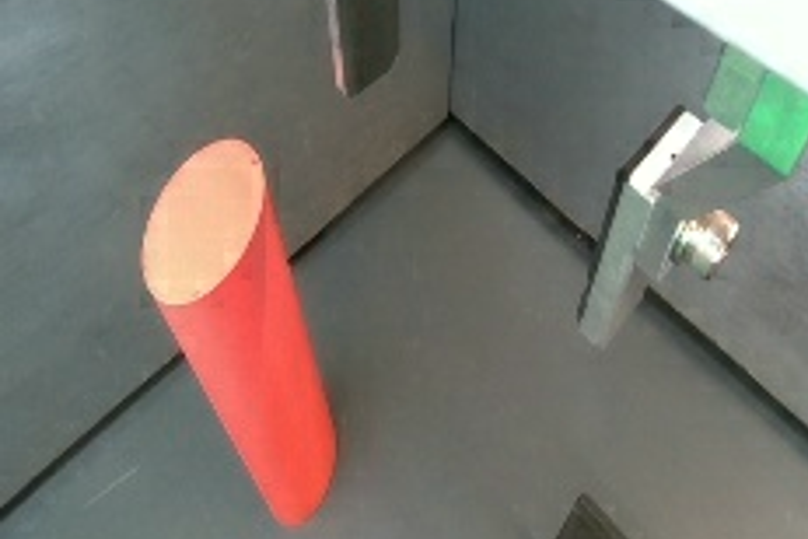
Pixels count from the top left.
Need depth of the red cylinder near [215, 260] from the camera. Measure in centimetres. Depth: 16.8 centimetres.
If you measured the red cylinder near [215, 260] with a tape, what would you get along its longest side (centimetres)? It's 15.3 centimetres long.
